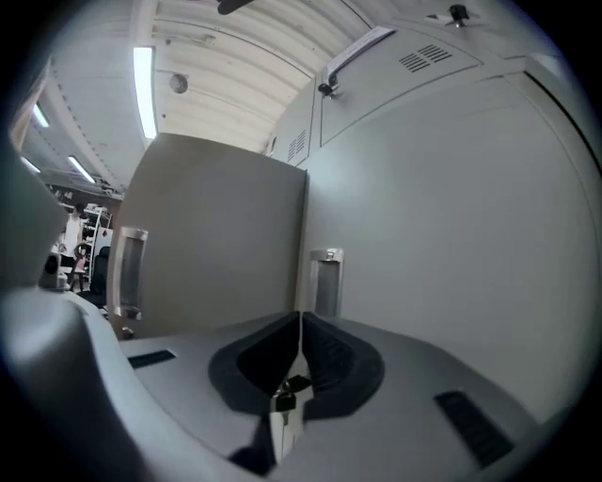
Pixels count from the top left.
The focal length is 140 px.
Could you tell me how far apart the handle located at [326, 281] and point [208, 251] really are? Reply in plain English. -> Straight-line distance, the handle located at [326, 281] to point [208, 251]: 14.1 centimeters.
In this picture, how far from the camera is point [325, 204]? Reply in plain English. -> The picture puts point [325, 204] at a depth of 17.2 centimeters.
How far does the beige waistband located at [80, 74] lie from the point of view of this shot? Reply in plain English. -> I don't see the beige waistband anywhere in the frame.
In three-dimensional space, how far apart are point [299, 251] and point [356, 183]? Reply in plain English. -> A string stretched from point [299, 251] to point [356, 183] would measure 11.7 centimeters.
